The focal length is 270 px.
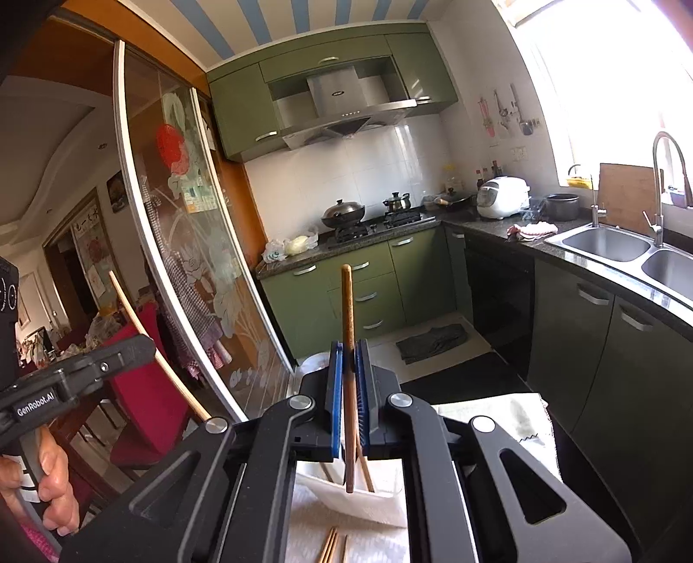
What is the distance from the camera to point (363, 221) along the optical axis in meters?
2.11

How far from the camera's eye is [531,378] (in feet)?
3.29

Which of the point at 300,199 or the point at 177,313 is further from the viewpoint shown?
the point at 300,199

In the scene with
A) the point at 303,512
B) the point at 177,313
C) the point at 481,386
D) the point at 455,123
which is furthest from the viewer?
the point at 455,123

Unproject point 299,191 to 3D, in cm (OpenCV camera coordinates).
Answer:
(-36.3, -77.2, 206.2)

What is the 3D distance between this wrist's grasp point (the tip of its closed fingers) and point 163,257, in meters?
0.95

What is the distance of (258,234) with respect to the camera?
2.04 metres

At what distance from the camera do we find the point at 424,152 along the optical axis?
2005 millimetres

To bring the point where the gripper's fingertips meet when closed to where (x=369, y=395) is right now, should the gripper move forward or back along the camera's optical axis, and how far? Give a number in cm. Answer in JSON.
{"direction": "back", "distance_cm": 4.6}

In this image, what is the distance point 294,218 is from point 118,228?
77.95 inches

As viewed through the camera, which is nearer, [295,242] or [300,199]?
[295,242]

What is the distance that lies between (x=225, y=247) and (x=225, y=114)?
1010 mm

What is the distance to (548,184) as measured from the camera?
1.12 metres

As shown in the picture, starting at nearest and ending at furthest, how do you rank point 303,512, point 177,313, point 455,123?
point 303,512
point 177,313
point 455,123

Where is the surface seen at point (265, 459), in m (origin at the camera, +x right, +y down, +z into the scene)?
(-0.021, 0.045, 0.056)

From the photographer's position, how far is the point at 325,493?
26.4cm

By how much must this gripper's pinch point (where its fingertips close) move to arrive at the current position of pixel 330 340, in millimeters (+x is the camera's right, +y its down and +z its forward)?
(-102, 362, 1794)

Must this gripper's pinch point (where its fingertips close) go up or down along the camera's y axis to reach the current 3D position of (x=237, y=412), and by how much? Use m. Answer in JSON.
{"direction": "down", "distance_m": 0.487}

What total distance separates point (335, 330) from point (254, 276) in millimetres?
682

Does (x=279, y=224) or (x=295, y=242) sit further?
(x=279, y=224)

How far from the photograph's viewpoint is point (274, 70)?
4.518 feet

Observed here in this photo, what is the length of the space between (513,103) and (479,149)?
526 millimetres

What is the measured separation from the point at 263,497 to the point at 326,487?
272 millimetres

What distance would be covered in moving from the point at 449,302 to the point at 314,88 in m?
1.87

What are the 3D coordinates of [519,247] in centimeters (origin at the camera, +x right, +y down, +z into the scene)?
(69.3, -15.2, 88.6)

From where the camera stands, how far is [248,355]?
1303 mm

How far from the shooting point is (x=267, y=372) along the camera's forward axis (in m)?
1.48
